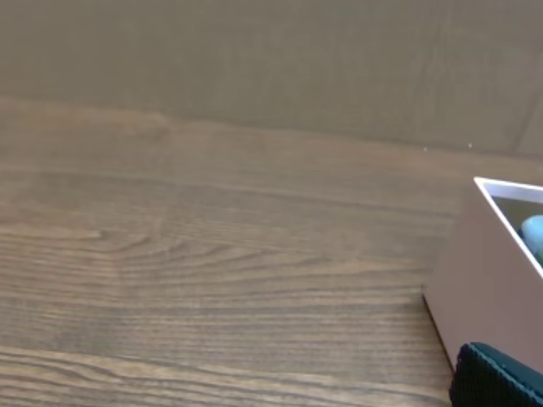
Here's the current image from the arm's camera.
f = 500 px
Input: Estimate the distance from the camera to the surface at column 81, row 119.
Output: Roughly 55 cm.
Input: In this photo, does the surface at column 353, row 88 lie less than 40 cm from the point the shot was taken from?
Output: No.
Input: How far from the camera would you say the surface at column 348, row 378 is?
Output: Roughly 32 cm.
